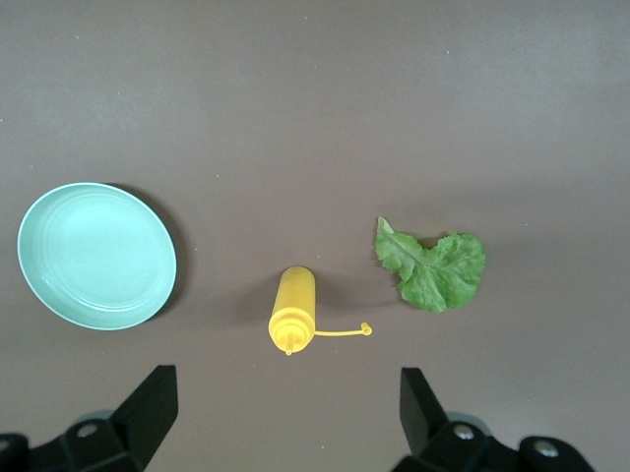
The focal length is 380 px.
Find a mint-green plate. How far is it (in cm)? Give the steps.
Location: (96, 253)
Edge pixels: (19, 256), (174, 256)
Size in pixels = 174 - 19 = 155 px
True size ≈ 19.6 cm
Distance from the camera = focal length × true size / size in pixels = 380 × 19.6 / 155 = 48.1 cm
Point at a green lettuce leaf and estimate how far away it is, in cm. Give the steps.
Location: (440, 275)
Edge pixels: (380, 259), (480, 277)
Size in pixels = √((480 - 380)² + (277 - 259)²) = 102 px
True size ≈ 14.1 cm
Distance from the camera = focal length × true size / size in pixels = 380 × 14.1 / 102 = 52.5 cm
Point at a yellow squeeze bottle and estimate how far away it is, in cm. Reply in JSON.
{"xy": [291, 324], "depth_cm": 37.6}
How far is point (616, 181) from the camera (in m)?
0.49
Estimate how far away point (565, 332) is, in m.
0.55
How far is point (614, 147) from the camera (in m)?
0.48
